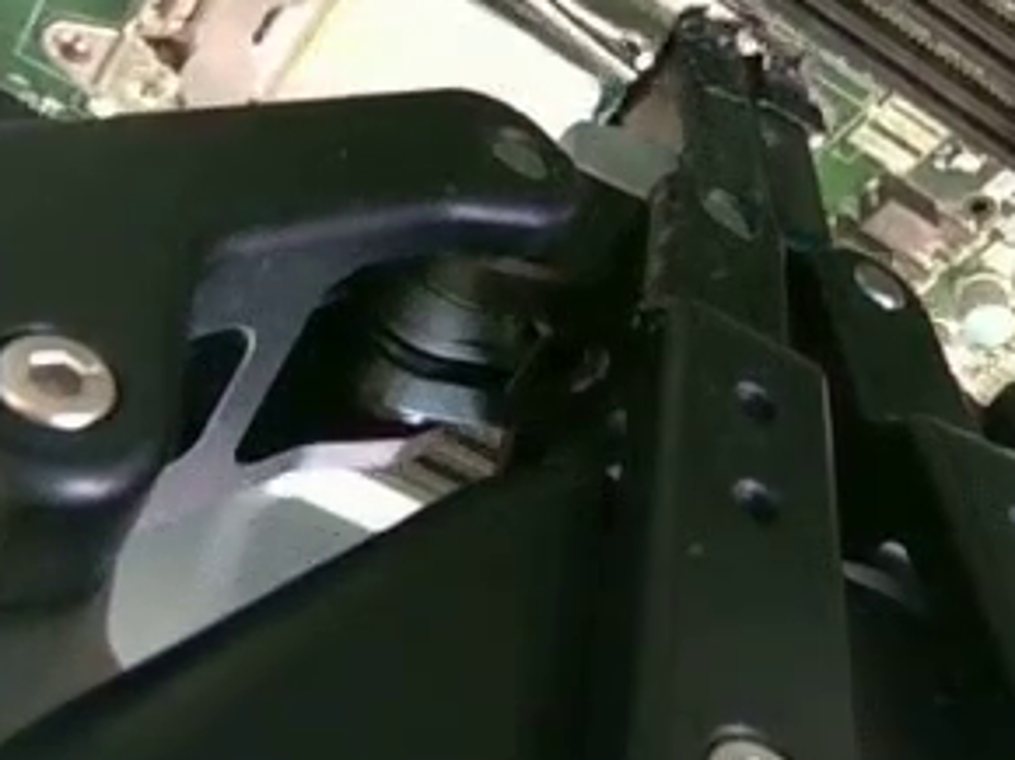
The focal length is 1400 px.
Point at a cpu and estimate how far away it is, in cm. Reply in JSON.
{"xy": [425, 40], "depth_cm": 19.2}
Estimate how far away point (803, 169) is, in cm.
13.6
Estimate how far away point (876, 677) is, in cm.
8.3
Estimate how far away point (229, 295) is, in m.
0.088
